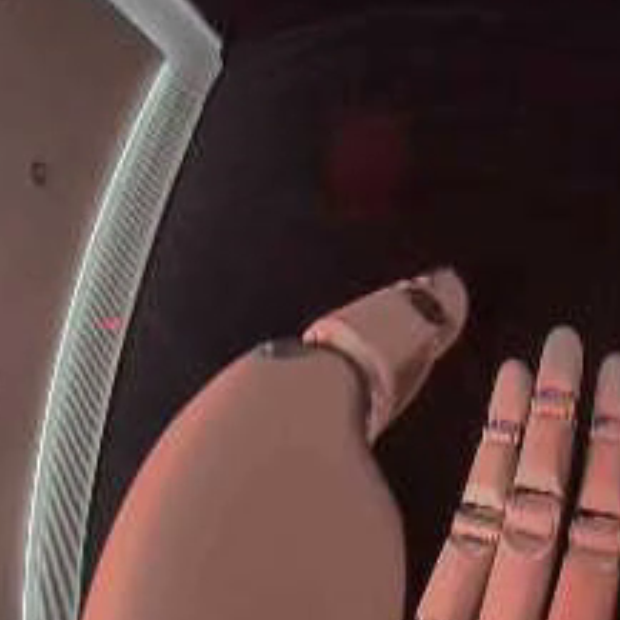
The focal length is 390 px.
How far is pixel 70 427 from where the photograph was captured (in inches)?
53.84

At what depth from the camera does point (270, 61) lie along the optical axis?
53.76 inches

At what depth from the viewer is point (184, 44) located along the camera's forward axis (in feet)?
5.27

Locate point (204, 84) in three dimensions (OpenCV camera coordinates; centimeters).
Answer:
(-48.7, -81.3, 167.2)

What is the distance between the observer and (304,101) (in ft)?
3.63

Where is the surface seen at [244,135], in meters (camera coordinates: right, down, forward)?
(-0.228, -0.470, 1.293)

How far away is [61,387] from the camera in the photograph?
140.9 cm

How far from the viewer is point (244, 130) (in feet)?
4.28

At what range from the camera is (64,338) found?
1.43 metres

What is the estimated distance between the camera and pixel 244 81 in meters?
1.46

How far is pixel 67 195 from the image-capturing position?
1.41m

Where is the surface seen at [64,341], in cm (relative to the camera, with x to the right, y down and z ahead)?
(-98.6, 5.2, 142.6)
